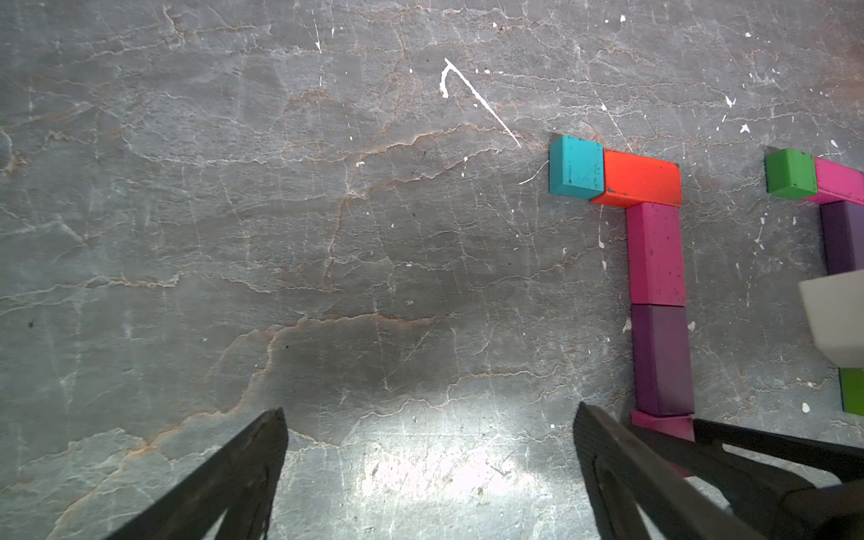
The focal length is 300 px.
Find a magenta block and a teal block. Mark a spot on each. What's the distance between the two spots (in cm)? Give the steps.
Magenta block: at (655, 253), depth ≈ 18.9 cm
Teal block: at (577, 165), depth ≈ 18.4 cm
Difference across the image ≈ 7.2 cm
Depth difference = 18.9 - 18.4 = 0.5 cm
Straight-line distance = √(difference across the image² + depth difference²) = √(7.2² + 0.5²) = 7.2 cm
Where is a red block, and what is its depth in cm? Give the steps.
Position in the image: (640, 183)
Edges: (635, 205), (645, 157)
Span in the image = √((645 - 635)² + (205 - 157)²) = 49 px
Physical span ≈ 3.2 cm
Distance from the camera = focal length · physical span / span in the image = 300 · 3.2 / 49 = 19.6 cm
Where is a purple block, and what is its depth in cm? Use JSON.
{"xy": [662, 361], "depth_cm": 18.0}
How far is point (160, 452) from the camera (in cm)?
13.0
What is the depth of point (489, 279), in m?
0.177
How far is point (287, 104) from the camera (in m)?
0.164
